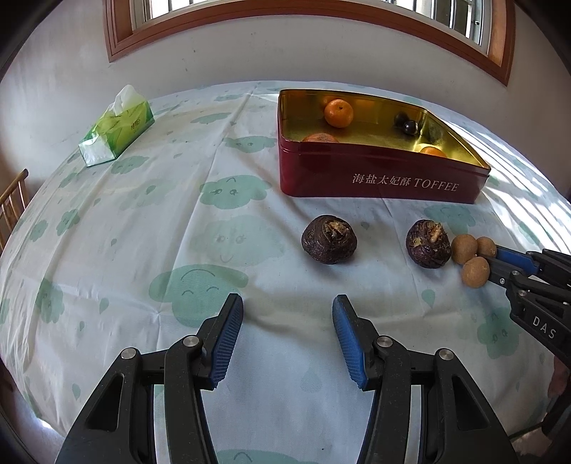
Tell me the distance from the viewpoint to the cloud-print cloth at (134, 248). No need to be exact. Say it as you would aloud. Six inches
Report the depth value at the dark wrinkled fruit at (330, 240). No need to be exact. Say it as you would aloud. Five inches
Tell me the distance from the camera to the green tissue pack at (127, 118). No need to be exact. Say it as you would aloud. Ten inches
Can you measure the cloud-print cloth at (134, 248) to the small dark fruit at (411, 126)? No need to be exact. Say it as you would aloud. Fifteen inches
